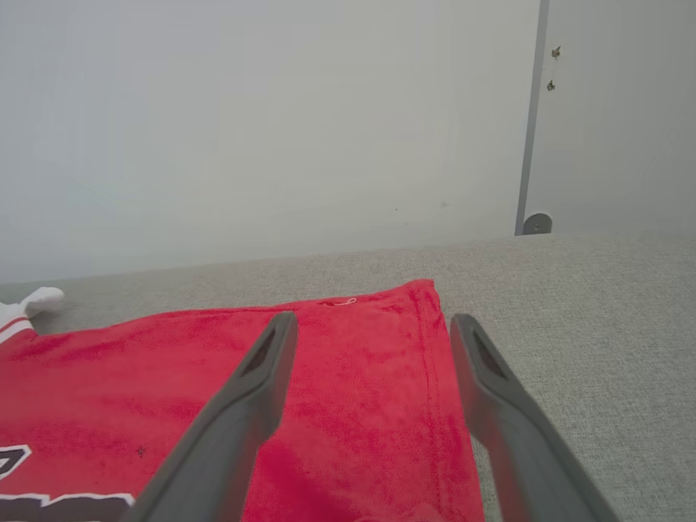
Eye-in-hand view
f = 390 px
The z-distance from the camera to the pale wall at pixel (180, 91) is 46.9 cm.
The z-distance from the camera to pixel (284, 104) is 47.3 cm.
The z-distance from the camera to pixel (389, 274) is 31.6 cm.
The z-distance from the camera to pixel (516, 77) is 44.2 cm.
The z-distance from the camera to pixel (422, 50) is 43.1 cm.
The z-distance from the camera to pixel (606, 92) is 44.9 cm.
